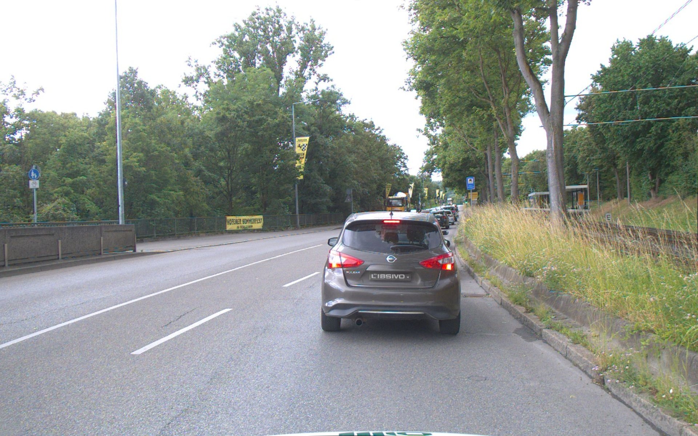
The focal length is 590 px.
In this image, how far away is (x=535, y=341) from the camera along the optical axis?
7.08 m

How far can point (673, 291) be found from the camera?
17.7 ft

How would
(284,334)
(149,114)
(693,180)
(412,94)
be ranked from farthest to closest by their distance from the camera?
(693,180) > (149,114) > (412,94) > (284,334)

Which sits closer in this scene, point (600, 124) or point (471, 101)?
point (471, 101)

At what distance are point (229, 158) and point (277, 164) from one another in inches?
151

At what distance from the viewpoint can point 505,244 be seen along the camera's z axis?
12.0 m

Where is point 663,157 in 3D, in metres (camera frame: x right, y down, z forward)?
(23.40, -4.13, 44.45)

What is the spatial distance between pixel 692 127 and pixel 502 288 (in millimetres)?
39790

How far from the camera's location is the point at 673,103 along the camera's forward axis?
42.5 metres

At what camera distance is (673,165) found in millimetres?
43847

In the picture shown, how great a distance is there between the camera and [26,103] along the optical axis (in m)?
31.0

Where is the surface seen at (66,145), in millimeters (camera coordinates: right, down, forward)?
(-14612, -3346, 29788)

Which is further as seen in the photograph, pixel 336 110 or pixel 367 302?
pixel 336 110

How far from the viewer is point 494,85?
76.7 feet

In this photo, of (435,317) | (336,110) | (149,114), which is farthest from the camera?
(336,110)

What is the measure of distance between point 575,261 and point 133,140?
29.8 m

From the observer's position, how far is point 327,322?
292 inches

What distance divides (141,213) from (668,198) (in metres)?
37.4

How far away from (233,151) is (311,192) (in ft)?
53.6

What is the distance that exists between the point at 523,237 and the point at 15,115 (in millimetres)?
28385

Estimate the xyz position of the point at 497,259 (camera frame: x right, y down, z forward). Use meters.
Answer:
(3.33, 0.99, 13.63)

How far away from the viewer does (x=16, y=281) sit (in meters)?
13.0
